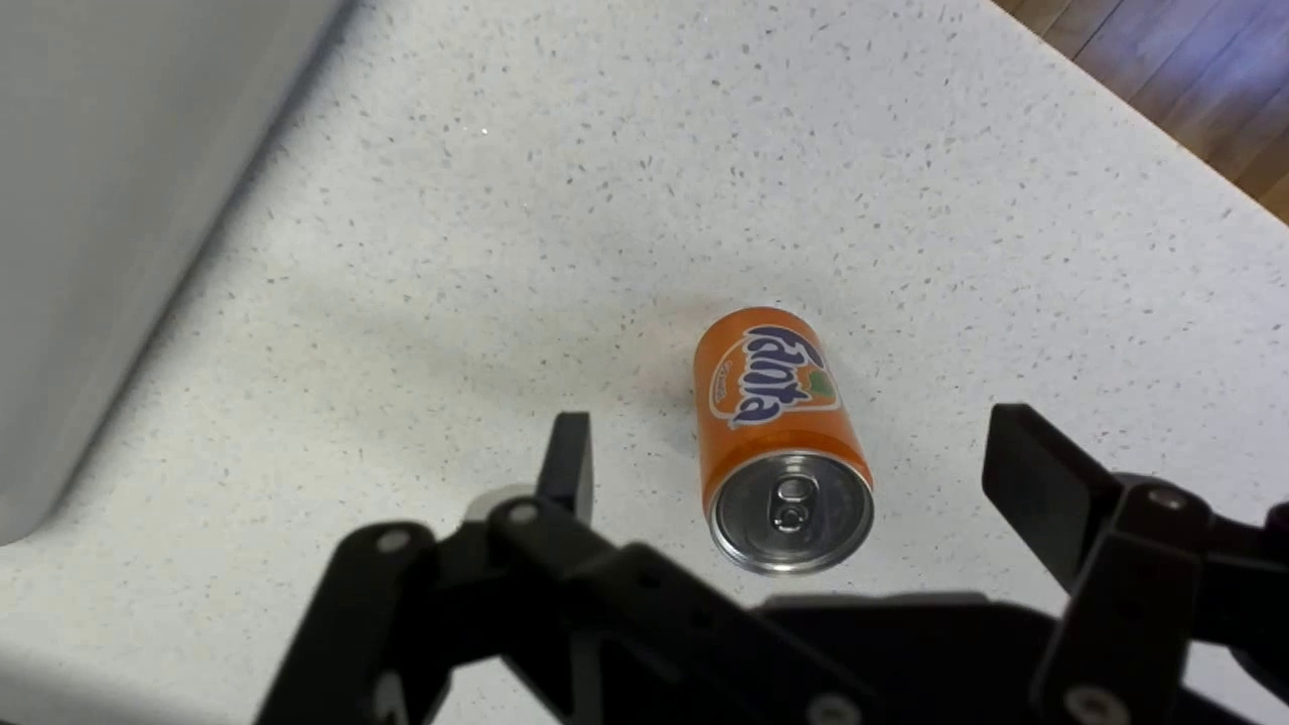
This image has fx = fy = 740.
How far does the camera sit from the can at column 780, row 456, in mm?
approx. 232 millimeters
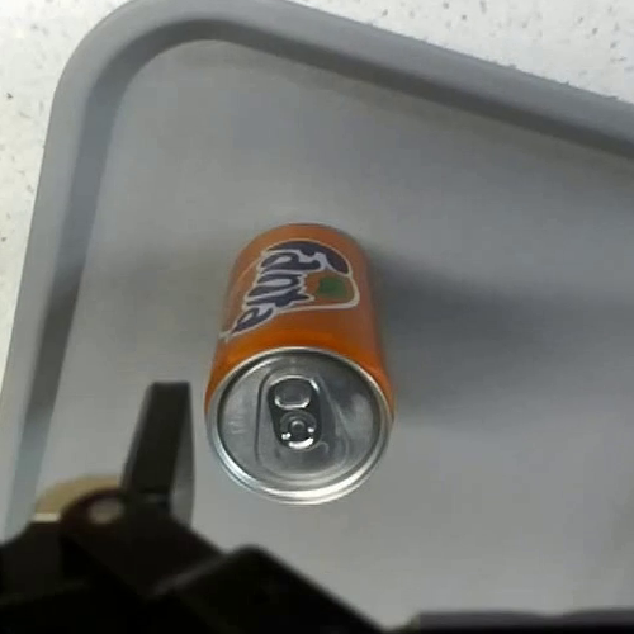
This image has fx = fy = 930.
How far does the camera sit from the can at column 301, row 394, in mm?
approx. 261 millimeters
